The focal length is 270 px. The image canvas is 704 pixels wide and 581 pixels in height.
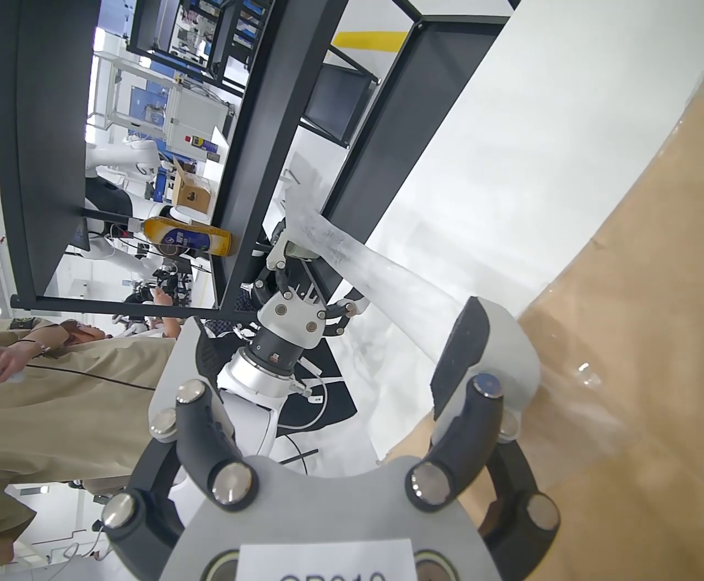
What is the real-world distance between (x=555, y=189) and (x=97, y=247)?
4.985 ft

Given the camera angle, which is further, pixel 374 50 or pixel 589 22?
pixel 374 50

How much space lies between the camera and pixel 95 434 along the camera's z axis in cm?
46.3

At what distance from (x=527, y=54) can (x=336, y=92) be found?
1.48 meters

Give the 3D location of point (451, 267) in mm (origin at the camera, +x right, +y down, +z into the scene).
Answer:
(121, -26, 311)

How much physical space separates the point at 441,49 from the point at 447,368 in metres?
0.81

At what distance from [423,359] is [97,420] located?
1.953 feet

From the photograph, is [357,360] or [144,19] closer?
[357,360]

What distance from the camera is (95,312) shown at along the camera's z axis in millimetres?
443

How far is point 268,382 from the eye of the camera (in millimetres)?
297

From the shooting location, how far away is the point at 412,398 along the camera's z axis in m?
0.34

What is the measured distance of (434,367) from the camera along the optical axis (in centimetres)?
31.8

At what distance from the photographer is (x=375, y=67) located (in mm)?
1287

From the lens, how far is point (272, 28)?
1.806ft

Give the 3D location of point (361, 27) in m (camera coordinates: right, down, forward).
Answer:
(0.078, -1.534, 1.446)

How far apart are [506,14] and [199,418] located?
136.5 cm

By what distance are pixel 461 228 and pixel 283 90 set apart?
400mm

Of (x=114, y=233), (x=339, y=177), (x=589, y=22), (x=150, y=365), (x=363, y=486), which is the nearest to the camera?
(x=363, y=486)

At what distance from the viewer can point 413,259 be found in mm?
358

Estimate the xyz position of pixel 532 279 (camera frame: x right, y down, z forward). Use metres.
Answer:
(0.170, -0.010, 0.242)

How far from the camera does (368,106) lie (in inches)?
50.90

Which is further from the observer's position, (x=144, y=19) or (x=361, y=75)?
(x=361, y=75)

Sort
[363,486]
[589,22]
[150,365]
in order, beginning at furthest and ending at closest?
[150,365] → [589,22] → [363,486]
